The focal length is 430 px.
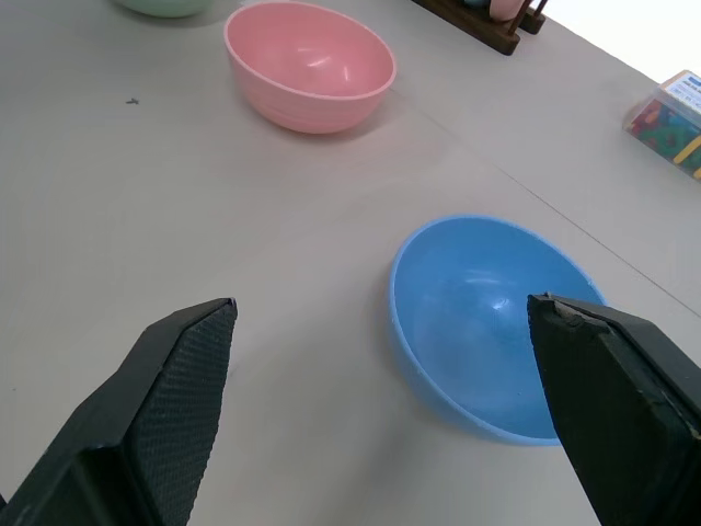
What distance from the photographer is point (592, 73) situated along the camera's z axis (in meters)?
0.583

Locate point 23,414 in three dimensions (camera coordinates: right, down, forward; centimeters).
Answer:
(-14.2, 6.7, 18.9)

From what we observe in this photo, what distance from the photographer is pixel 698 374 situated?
0.063 m

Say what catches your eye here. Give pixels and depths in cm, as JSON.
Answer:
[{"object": "blue bowl", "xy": [493, 324], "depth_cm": 26.3}]

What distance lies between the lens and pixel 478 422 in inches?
6.50

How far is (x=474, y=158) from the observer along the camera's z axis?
39.8 cm

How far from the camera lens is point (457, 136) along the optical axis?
0.410 metres

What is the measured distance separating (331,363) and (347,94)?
250 millimetres

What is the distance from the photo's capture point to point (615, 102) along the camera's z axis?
21.73 inches

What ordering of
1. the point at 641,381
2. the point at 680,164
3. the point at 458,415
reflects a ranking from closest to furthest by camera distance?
the point at 641,381
the point at 458,415
the point at 680,164

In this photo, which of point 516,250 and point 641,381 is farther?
point 516,250

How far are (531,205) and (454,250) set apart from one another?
16.3 cm

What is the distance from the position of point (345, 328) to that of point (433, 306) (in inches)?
2.11

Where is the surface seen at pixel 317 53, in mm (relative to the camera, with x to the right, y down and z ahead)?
(-24, -185, 380)

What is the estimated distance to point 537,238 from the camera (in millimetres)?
258

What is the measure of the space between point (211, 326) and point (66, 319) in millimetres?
174

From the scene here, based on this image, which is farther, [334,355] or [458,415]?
[334,355]

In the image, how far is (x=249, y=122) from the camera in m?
0.336
